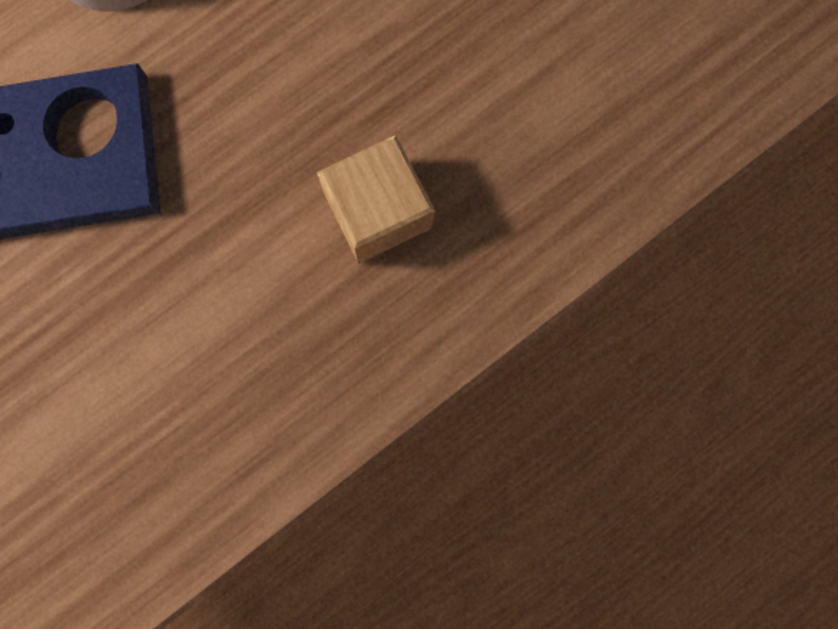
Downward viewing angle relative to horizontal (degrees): 83 degrees
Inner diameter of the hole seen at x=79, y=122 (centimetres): 2.7 centimeters
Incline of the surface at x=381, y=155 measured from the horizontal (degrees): 1 degree
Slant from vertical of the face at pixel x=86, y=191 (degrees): 90 degrees
